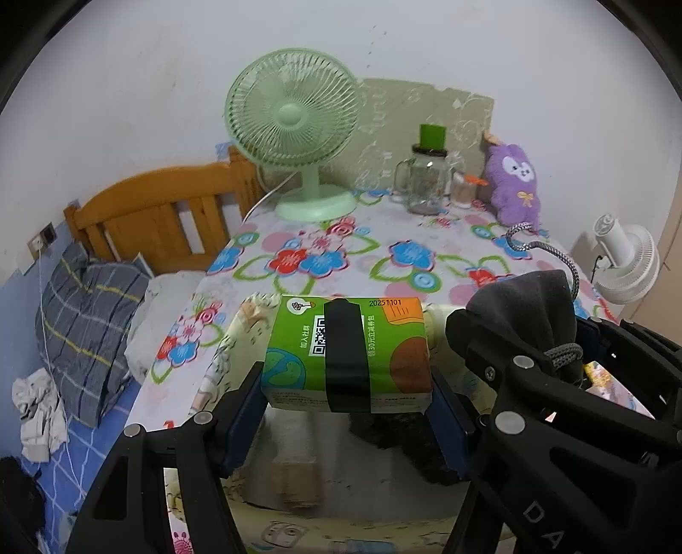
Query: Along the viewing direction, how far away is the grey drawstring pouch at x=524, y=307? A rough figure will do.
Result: 8 cm.
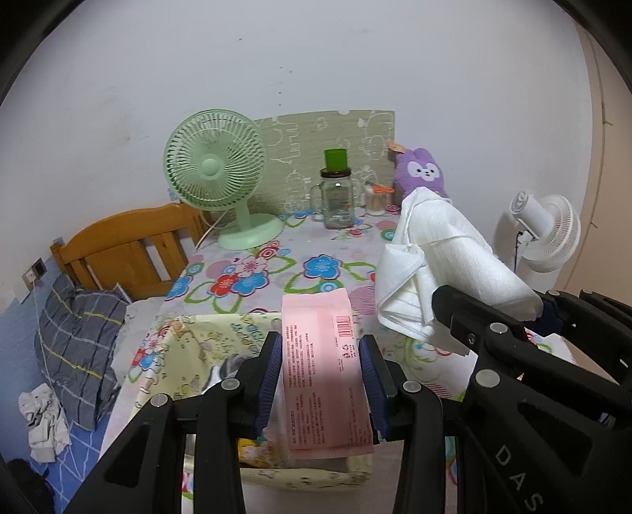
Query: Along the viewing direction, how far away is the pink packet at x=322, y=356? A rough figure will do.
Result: 12 cm.
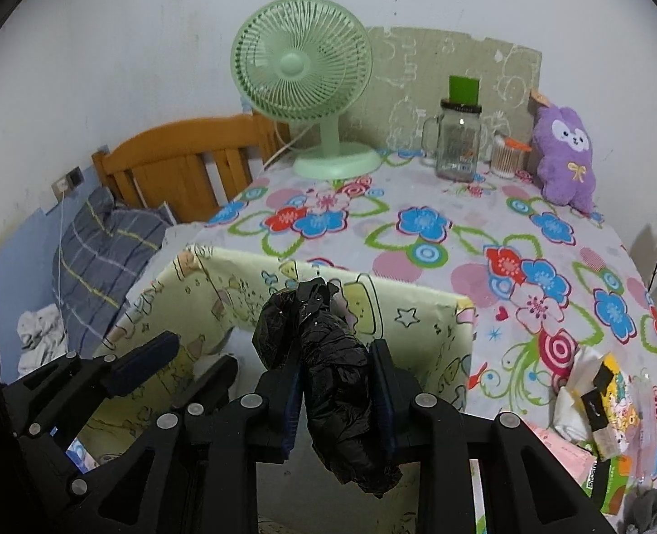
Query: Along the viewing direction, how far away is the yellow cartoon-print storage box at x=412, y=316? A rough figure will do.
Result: 15 cm.
